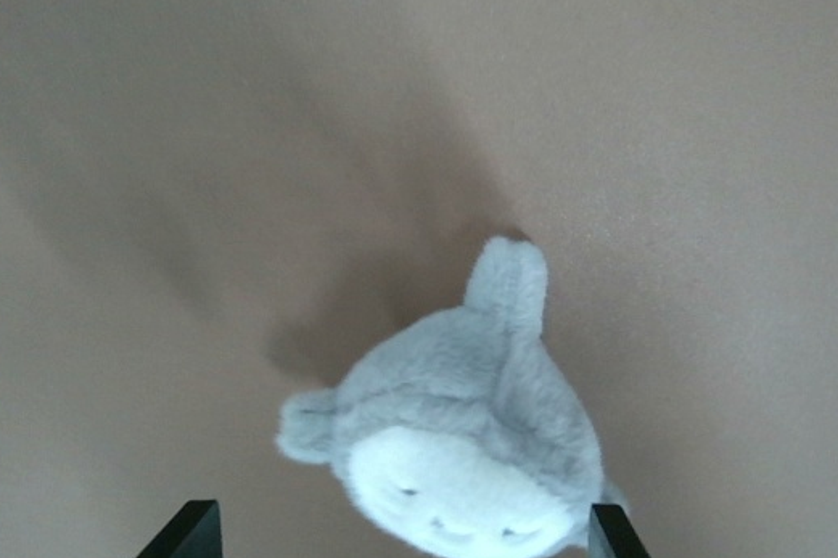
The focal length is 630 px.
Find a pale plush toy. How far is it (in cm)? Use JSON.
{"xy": [459, 439], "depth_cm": 16.7}
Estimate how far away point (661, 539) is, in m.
0.268
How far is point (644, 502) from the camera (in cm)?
26.1
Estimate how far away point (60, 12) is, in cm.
19.3
